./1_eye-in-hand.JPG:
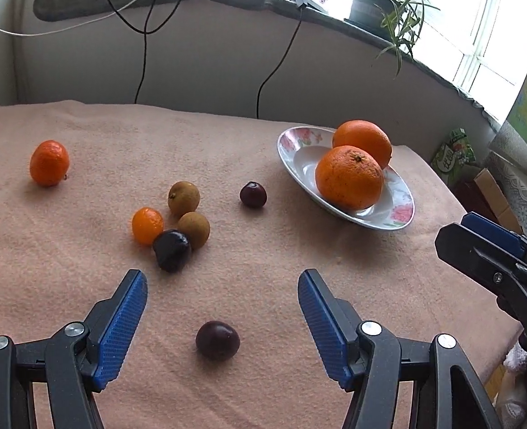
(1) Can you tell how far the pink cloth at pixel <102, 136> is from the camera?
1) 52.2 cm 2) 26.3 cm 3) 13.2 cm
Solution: 2
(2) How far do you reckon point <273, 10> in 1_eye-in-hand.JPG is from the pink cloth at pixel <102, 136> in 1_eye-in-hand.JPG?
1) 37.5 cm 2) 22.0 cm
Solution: 1
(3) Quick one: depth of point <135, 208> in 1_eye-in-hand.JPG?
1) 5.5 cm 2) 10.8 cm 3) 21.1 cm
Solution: 3
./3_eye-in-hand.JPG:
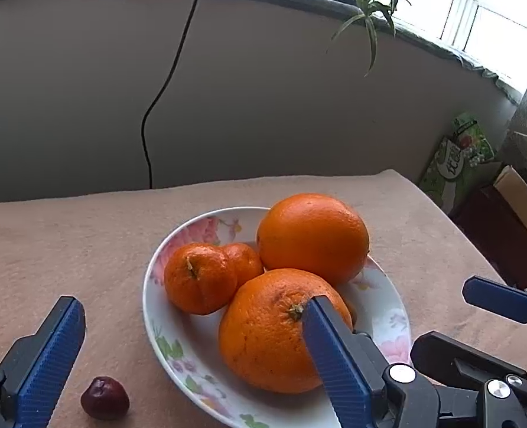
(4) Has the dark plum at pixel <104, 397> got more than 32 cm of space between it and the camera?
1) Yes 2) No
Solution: 2
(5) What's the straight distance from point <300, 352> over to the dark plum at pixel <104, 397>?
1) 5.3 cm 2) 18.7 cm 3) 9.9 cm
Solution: 3
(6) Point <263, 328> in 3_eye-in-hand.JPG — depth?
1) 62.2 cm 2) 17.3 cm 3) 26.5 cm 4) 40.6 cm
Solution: 2
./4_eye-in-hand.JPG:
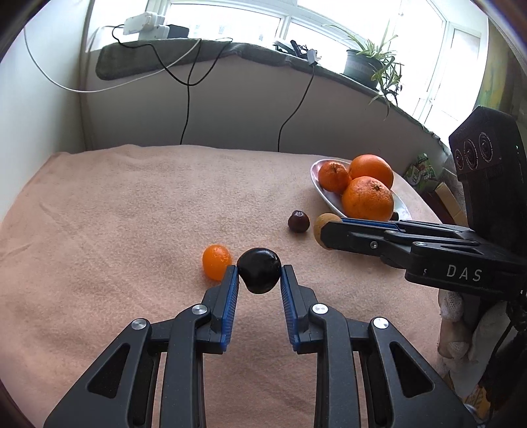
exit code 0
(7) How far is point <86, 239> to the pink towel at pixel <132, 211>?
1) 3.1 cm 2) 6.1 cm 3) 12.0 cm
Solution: 2
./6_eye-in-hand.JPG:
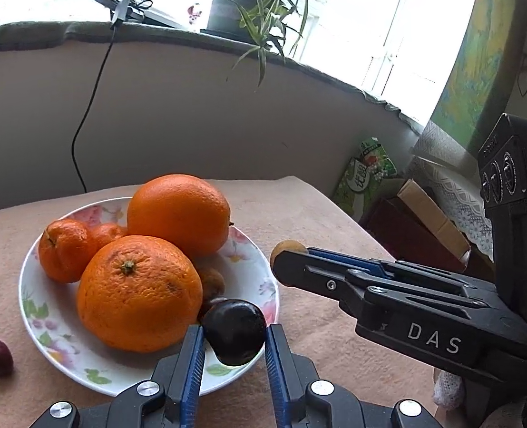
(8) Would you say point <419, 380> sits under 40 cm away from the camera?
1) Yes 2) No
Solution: 1
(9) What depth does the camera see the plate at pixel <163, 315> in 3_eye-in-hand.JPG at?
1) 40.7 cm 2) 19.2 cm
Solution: 2
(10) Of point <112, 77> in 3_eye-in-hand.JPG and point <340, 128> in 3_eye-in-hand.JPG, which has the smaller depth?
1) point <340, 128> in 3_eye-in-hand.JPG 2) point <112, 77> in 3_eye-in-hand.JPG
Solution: 2
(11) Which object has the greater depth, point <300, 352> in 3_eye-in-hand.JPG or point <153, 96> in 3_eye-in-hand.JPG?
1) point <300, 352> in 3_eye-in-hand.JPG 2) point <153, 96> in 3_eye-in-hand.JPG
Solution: 2
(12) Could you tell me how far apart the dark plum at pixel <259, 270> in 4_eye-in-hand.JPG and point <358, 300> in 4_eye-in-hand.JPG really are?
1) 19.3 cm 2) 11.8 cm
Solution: 2
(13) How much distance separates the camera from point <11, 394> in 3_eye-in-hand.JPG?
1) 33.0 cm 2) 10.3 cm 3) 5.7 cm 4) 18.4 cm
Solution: 3
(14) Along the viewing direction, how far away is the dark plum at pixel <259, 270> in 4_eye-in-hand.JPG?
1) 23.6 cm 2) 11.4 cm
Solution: 2
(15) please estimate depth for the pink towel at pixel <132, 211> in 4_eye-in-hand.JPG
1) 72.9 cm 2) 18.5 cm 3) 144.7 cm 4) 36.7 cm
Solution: 2
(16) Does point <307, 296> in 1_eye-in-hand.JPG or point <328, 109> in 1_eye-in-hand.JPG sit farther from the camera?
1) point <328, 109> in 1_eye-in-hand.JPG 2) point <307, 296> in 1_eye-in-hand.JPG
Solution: 1
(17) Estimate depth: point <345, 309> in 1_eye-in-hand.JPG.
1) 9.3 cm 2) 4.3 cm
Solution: 1
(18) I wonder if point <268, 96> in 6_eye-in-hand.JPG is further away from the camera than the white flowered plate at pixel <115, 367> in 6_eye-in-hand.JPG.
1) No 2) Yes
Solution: 2
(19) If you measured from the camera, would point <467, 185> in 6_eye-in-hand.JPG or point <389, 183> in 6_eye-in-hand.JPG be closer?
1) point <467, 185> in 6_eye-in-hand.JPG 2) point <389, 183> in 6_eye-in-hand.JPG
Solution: 2
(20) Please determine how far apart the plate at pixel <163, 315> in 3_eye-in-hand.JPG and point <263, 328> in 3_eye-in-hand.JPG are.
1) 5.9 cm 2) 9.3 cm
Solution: 1
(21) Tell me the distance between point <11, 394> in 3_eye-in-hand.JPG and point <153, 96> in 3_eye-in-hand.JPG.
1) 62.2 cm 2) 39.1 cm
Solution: 2
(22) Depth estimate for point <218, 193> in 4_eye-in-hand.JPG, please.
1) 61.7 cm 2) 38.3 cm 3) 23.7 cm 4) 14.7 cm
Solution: 3
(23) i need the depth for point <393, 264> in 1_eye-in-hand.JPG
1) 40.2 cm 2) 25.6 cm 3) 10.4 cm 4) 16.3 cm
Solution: 2
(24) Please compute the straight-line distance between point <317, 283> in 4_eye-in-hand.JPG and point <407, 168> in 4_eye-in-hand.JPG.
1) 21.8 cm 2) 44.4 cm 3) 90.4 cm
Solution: 3
